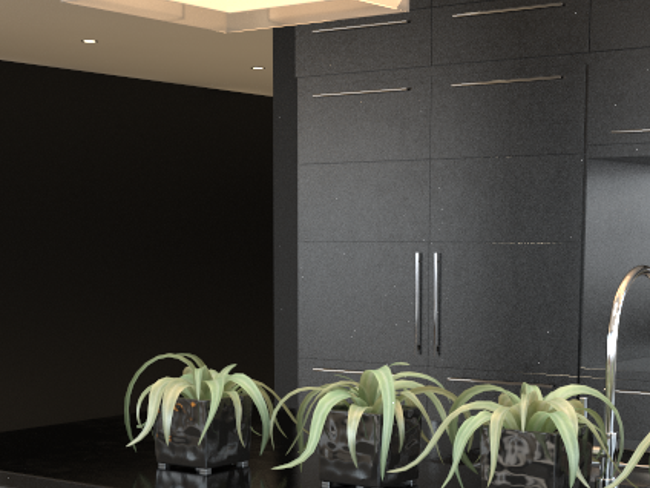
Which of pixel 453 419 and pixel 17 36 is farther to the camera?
pixel 17 36

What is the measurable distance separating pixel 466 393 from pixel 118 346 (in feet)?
26.6

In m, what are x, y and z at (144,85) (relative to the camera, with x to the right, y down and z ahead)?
(-1.37, -1.18, 10.57)

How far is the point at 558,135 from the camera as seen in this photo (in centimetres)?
542

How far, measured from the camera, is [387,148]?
591cm

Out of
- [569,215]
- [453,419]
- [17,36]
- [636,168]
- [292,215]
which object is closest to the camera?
[453,419]

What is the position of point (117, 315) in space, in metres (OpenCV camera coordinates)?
(-1.57, 0.54, 10.30)

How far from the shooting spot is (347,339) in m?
6.04

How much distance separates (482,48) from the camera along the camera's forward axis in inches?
222

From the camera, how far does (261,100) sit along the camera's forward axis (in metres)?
11.7

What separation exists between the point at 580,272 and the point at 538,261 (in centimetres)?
19

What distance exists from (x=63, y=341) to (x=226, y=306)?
1815 mm

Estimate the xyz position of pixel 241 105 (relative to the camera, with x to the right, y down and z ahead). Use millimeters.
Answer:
(-689, -1126, 11471)

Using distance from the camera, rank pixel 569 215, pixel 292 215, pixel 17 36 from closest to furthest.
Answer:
pixel 569 215
pixel 292 215
pixel 17 36

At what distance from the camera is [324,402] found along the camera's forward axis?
2.53 metres

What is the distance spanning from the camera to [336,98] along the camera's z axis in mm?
6070

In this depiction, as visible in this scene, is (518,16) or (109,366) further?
(109,366)

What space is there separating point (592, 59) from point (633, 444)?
2544mm

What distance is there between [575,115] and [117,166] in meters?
5.54

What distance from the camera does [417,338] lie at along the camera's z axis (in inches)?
229

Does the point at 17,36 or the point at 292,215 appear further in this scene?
the point at 17,36

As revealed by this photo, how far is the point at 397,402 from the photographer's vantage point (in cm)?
250

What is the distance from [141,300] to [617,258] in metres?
5.57
